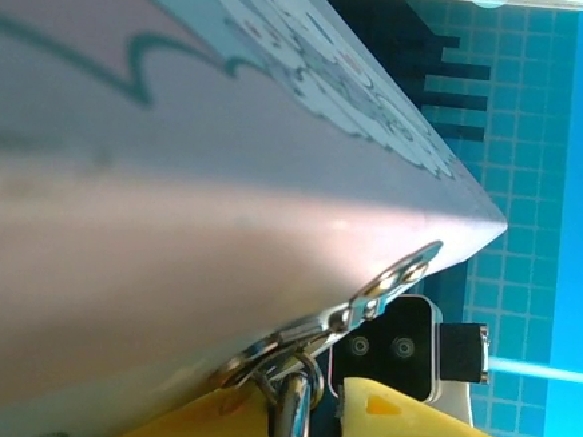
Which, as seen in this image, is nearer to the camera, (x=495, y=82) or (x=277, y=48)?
(x=277, y=48)

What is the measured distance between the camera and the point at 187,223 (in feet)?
0.162

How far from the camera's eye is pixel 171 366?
2.69 inches

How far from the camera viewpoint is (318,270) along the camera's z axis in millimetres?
74

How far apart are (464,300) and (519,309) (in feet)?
0.225

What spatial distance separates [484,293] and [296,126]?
2.136ft

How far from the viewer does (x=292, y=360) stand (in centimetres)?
8.6

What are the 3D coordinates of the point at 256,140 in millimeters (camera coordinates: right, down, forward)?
(-4, -9, 59)

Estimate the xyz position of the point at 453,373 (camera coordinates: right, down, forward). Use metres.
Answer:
(0.064, 0.061, 0.204)

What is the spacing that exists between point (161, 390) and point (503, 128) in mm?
701

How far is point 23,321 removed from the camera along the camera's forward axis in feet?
0.147

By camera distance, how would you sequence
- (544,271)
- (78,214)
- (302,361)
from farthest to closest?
(544,271) → (302,361) → (78,214)

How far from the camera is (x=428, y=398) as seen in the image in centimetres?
19.6

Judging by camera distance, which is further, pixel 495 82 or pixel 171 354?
pixel 495 82

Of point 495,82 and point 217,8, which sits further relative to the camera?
point 495,82

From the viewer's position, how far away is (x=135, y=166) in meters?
0.044

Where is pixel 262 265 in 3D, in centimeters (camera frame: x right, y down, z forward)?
(-0.3, 0.6, 6.3)

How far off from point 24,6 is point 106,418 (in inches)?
1.97

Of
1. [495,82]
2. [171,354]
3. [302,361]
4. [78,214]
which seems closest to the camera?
[78,214]

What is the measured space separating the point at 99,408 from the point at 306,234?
0.110 ft

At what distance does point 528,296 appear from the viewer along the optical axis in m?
0.654

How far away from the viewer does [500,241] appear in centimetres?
66.6

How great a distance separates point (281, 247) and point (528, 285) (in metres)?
0.671
